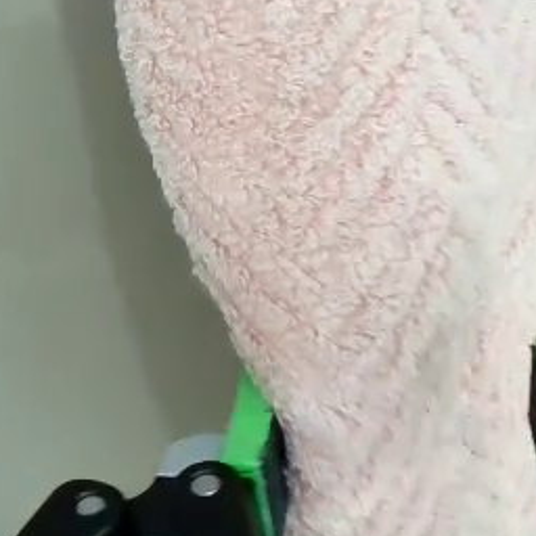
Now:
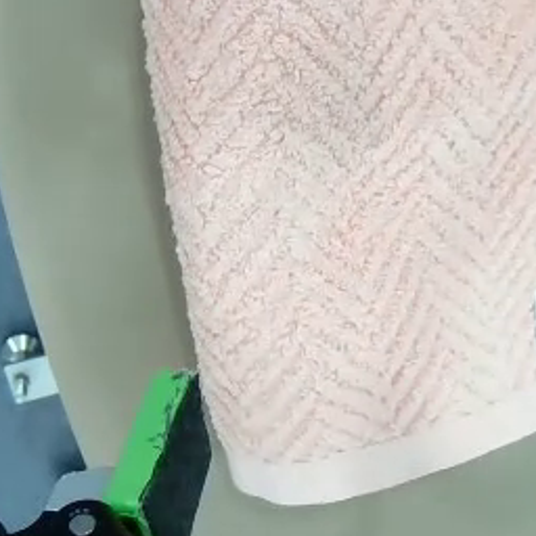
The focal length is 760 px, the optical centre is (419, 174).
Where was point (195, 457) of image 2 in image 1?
on the gripper
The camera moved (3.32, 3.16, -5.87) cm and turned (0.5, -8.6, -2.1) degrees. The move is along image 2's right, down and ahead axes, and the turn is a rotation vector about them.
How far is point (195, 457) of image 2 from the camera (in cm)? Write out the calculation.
Match in image 1: it moves with the camera, so can't triangulate
Depth ≈ 14.0 cm
